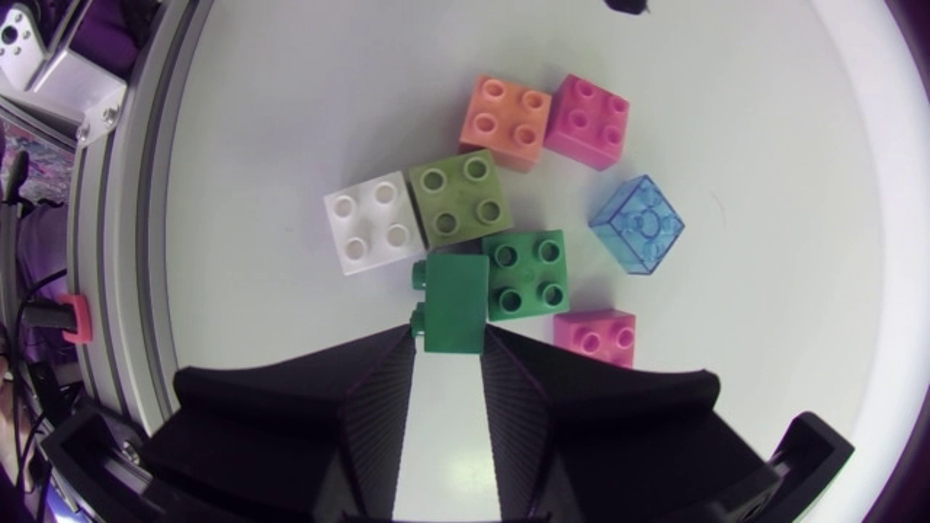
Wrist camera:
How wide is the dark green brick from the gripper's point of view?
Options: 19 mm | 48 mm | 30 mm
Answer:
19 mm
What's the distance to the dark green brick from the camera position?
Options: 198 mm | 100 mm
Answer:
100 mm
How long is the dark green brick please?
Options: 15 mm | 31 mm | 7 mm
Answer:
31 mm
